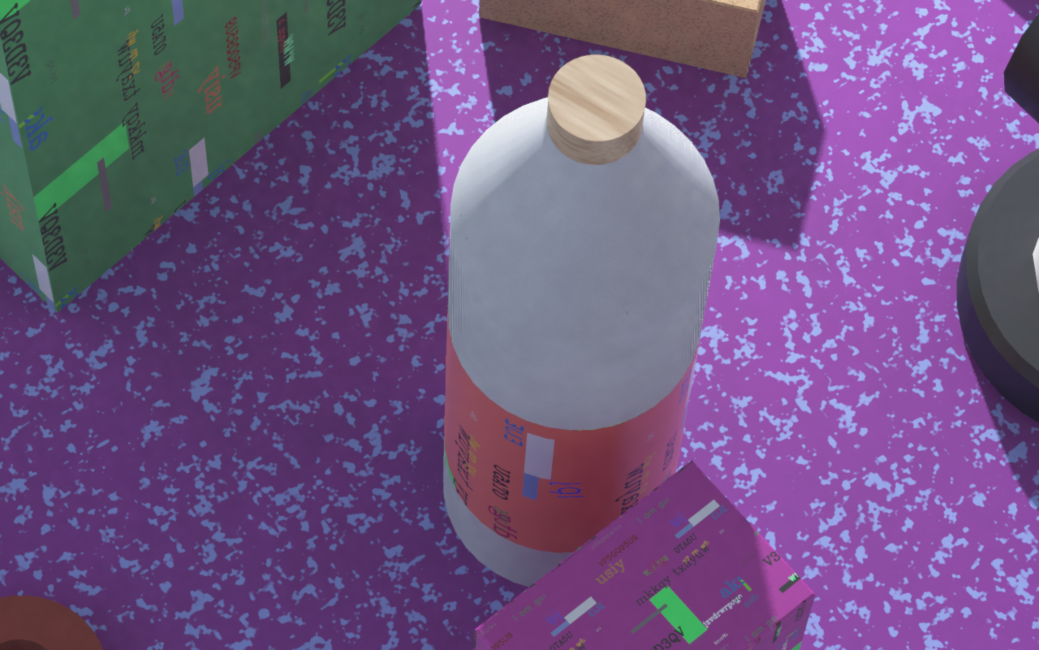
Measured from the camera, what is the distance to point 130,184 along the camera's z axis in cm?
138.1

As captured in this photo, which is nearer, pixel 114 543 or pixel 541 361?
pixel 541 361

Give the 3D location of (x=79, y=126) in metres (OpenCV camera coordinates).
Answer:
(-0.160, -0.072, 1.310)

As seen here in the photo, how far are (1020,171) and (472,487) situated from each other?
0.859 ft

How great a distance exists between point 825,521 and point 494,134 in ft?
0.925

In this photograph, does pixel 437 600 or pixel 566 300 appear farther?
pixel 437 600

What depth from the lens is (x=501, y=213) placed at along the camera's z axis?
45.32 inches

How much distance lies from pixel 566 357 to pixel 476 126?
0.292 metres

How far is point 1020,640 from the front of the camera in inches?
53.91

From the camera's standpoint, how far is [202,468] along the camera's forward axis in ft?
4.557

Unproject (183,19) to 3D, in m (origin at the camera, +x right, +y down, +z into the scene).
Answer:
(-0.122, -0.111, 1.315)

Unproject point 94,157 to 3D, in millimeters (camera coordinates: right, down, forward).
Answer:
(-157, -62, 1339)

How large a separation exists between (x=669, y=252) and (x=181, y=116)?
0.286 m

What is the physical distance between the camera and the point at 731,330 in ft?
4.659

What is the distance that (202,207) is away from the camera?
1436mm

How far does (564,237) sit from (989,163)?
0.362 m

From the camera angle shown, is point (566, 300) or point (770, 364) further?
point (770, 364)

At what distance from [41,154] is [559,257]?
247 millimetres

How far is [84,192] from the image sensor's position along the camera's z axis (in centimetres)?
135.4

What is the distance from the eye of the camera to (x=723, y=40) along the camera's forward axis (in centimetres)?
144.4

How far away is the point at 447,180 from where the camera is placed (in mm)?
1444
